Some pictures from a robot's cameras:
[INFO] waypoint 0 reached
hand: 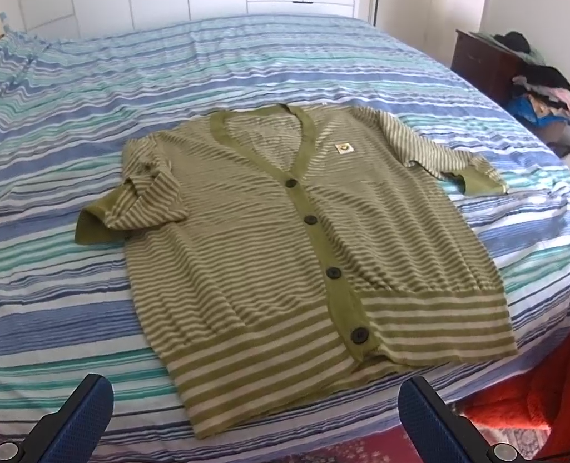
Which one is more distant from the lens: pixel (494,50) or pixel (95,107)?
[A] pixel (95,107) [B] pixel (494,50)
B
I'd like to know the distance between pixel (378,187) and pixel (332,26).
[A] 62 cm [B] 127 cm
B
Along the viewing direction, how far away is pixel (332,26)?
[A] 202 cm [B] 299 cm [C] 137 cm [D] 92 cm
C
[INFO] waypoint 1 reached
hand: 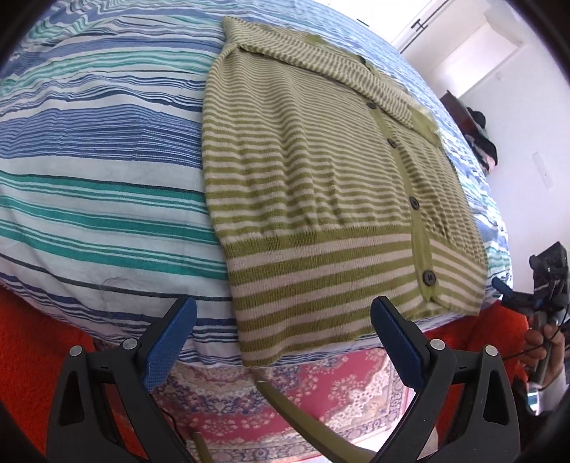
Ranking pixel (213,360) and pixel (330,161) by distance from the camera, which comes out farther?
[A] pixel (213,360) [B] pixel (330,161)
B
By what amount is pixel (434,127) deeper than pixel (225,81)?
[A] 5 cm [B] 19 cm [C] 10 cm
B
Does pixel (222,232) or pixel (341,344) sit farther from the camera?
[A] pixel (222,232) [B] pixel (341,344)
B
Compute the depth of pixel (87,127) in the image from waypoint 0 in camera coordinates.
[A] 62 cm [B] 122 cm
A
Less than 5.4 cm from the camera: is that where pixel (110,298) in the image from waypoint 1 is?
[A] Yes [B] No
B
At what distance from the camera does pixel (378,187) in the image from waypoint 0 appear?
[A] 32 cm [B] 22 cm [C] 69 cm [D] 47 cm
D
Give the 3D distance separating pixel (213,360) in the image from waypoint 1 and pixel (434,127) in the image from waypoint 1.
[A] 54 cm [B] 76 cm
A
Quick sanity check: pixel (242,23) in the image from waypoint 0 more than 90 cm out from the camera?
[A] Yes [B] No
A
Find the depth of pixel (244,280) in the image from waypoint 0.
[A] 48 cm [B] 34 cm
B
